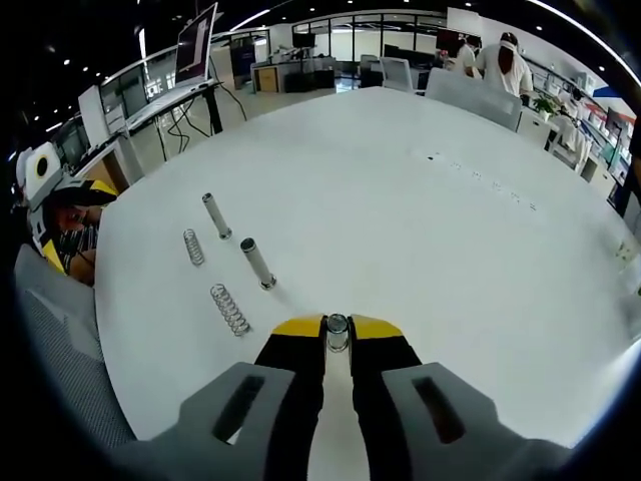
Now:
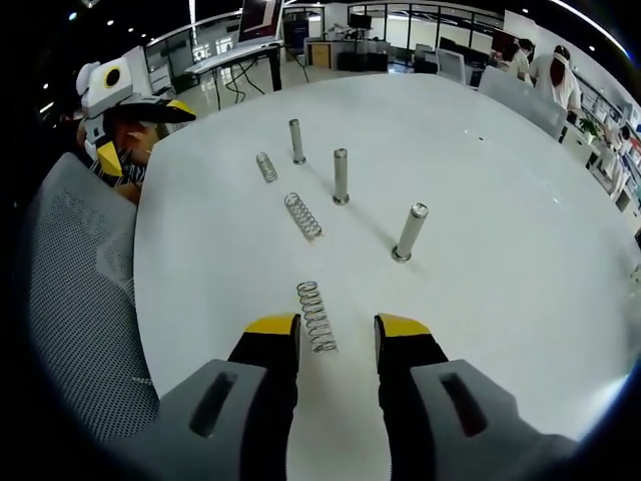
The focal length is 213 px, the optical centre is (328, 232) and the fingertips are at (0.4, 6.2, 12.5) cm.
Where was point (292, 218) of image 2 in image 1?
[221, 310]
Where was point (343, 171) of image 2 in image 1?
[257, 260]
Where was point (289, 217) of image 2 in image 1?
[218, 309]
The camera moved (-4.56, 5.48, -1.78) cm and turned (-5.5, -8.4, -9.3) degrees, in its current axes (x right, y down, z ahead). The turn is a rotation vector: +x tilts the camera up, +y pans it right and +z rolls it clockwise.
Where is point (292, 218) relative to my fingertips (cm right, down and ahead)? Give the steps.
Match in image 1: (221, 310)
Lens distortion: too large to triangulate
Depth by eye ≈ 20.7 cm
Right of the camera = (x − centre x) × depth ÷ focal length = (292 − 328) × 20.7 ÷ 213 = -3.5 cm
Down from the camera = (y − centre y) × depth ÷ focal length = (218 − 232) × 20.7 ÷ 213 = -1.4 cm
From the fingertips = (right, down, depth) − fingertips = (-3.5, -1.4, 20.7) − (0.4, 6.2, 12.5) = (-3.9, -7.6, 8.2) cm
Between the fingers? no
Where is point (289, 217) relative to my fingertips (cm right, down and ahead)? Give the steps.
Match in image 1: (218, 309)
Lens distortion: too large to triangulate
Depth by eye ≈ 20.8 cm
Right of the camera = (x − centre x) × depth ÷ focal length = (289 − 328) × 20.8 ÷ 213 = -3.8 cm
Down from the camera = (y − centre y) × depth ÷ focal length = (217 − 232) × 20.8 ÷ 213 = -1.5 cm
From the fingertips = (right, down, depth) − fingertips = (-3.8, -1.5, 20.8) − (0.4, 6.2, 12.5) = (-4.2, -7.7, 8.3) cm
Between the fingers? no
